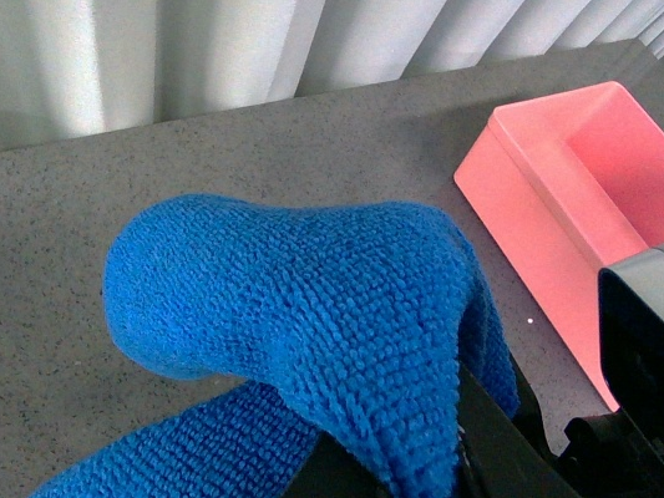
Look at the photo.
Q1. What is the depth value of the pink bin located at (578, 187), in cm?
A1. 63.1 centimetres

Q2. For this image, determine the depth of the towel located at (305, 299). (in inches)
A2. 3.1 inches

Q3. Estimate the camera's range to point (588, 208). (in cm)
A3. 61.6 centimetres

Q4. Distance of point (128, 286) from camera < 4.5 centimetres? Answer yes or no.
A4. No

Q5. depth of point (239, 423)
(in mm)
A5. 90 millimetres

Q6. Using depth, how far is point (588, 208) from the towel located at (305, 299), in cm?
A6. 63.5 centimetres

